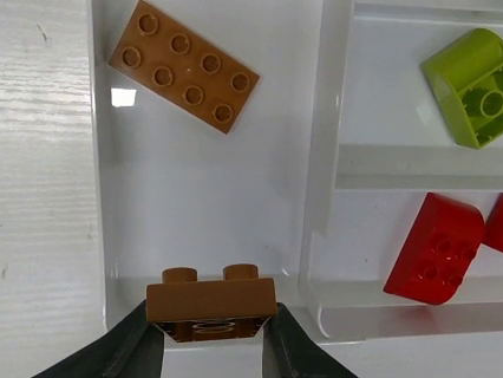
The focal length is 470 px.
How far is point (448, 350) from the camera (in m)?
0.305
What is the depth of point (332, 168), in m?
0.229
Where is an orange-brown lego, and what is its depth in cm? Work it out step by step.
Position in the image: (158, 53)
Edges: (124, 31), (244, 103)
Span in pixels = √((244 - 124)² + (103 - 31)²) = 140 px
True span ≈ 6.3 cm
Depth = focal length × true span / span in pixels = 470 × 6.3 / 140 = 21.1 cm
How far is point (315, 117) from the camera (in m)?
0.237
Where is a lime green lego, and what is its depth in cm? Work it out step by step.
Position in the image: (474, 77)
Edges: (455, 41), (501, 133)
Span in pixels = √((501 - 455)² + (133 - 41)²) = 103 px
True span ≈ 5.0 cm
Depth = focal length × true span / span in pixels = 470 × 5.0 / 103 = 22.8 cm
